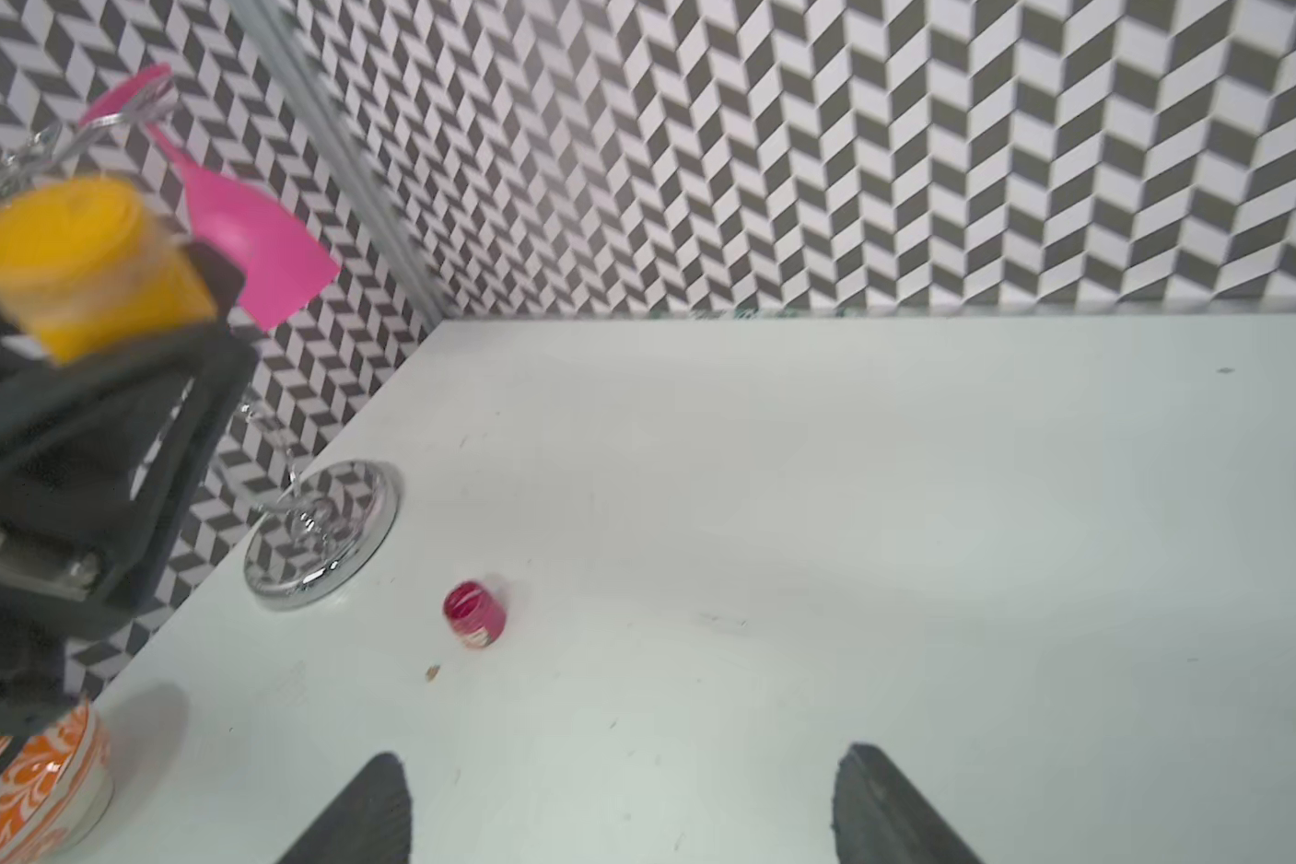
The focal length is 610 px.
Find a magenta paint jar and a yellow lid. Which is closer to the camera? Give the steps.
Magenta paint jar: pixel (472, 609), depth ≈ 40.9 cm
Yellow lid: pixel (66, 229), depth ≈ 12.8 cm
Compare the depths: 12.8 < 40.9
Closer to the camera: yellow lid
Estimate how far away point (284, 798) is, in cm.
39.3
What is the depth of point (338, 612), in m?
0.49
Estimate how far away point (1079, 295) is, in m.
0.43
